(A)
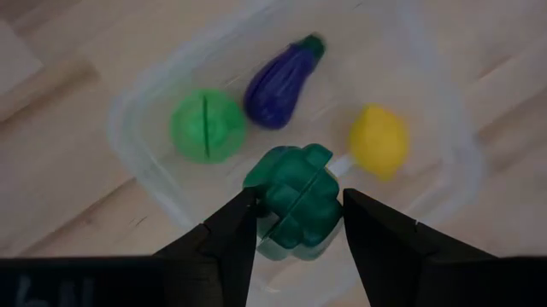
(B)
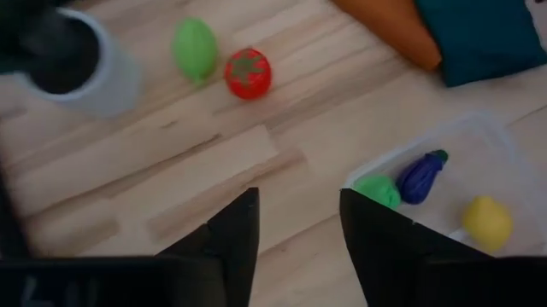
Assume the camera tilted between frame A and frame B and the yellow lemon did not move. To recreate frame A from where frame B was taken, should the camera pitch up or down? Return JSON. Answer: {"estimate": "down"}
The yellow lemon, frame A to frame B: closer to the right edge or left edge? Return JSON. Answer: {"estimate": "right edge"}
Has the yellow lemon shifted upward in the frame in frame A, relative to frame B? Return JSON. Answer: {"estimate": "yes"}
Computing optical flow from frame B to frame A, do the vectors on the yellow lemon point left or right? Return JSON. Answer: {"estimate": "left"}
